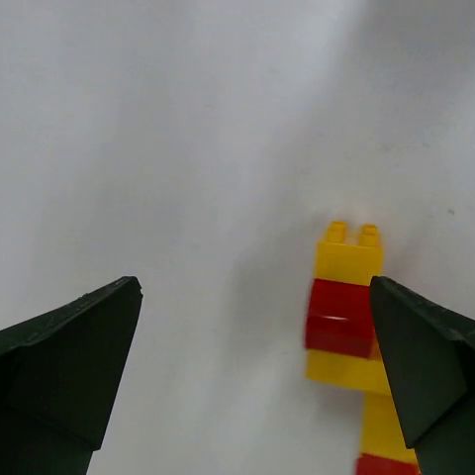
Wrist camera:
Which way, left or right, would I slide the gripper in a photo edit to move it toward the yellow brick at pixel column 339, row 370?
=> Right.
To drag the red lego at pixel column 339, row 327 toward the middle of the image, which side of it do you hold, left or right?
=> Left.
